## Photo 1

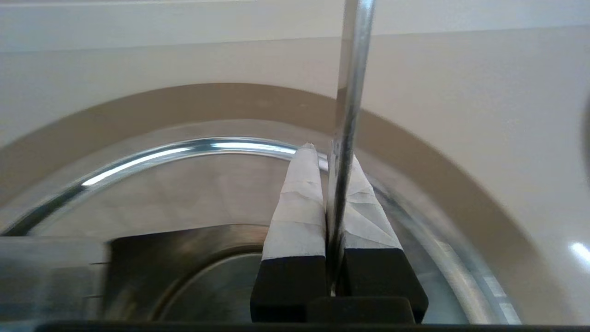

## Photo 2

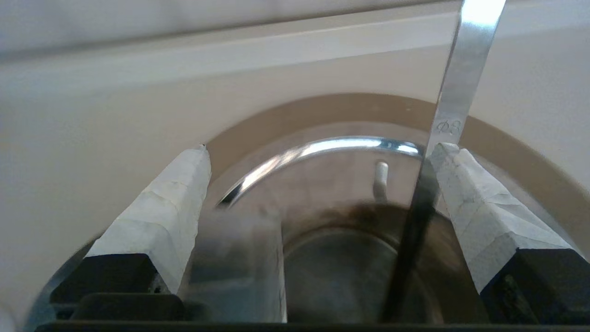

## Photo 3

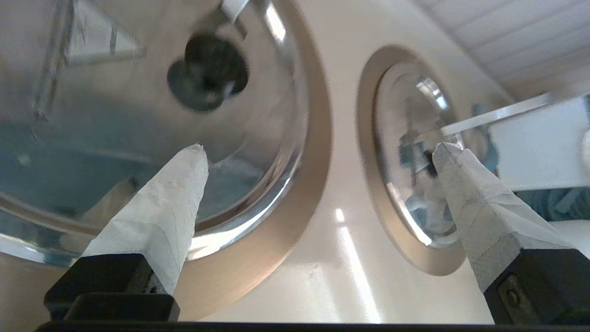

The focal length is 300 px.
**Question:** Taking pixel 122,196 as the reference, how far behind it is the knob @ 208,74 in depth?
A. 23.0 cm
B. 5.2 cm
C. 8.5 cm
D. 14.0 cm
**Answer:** B.

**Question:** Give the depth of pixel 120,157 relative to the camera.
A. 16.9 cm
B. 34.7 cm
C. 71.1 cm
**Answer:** A.

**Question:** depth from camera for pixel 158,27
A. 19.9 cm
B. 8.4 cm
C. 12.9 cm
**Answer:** A.

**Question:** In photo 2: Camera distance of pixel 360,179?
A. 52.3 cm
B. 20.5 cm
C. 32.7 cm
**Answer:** B.

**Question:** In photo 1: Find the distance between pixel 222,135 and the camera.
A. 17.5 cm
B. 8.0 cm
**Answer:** A.

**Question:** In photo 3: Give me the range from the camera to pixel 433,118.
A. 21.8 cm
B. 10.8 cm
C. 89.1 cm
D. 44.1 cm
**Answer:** D.

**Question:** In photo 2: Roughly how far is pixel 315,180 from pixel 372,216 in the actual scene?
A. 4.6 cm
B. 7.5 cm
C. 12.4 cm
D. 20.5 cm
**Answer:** A.

